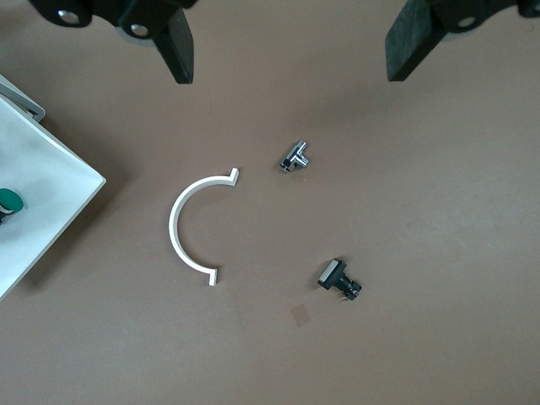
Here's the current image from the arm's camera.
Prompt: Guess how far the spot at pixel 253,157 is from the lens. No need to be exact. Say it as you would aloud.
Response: Twenty-two inches

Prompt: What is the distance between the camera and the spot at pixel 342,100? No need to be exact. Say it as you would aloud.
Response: Twenty-three inches

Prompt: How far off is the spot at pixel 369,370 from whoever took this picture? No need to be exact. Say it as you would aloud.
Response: Twenty inches

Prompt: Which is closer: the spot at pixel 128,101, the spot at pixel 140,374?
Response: The spot at pixel 140,374

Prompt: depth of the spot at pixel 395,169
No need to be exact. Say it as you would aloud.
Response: Twenty-two inches

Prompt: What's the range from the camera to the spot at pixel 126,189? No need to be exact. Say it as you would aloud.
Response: Twenty-two inches

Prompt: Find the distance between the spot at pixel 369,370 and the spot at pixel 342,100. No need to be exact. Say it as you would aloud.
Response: Eighteen inches

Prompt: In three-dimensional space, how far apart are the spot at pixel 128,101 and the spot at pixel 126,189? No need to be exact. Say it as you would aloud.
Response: Six inches

